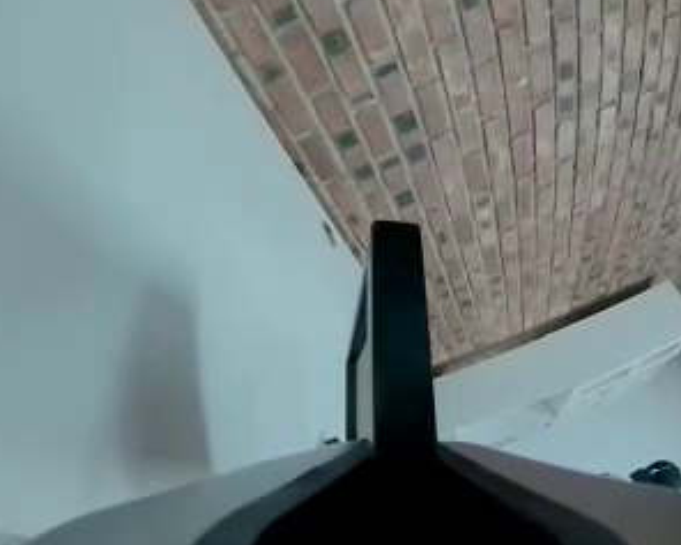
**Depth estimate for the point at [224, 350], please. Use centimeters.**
That's 27.3 centimeters.

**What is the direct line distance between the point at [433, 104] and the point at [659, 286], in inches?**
It's about 56.3 inches.

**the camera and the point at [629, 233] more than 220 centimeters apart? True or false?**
false

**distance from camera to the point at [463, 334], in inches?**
Approximately 52.5 inches.

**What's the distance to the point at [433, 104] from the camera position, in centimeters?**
61.6 centimeters.

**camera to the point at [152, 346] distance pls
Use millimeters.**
208 millimeters from the camera.

